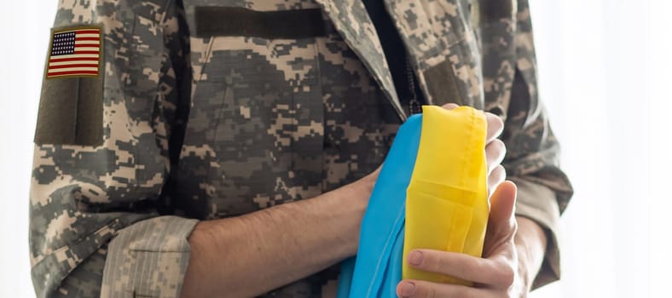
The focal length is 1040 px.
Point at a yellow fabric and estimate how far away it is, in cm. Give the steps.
Pixel: (448, 187)
Opposite edges: (436, 281), (458, 107)
Size in the image = sqrt((458 - 436)^2 + (281 - 107)^2) = 175 px
Physical size ≈ 20.0 cm
Distance from the camera = focal length * physical size / size in the image = 1040 * 20.0 / 175 = 118.9 cm
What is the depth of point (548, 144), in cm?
171.0
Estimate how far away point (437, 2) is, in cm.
156.0
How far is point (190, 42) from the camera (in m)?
1.349
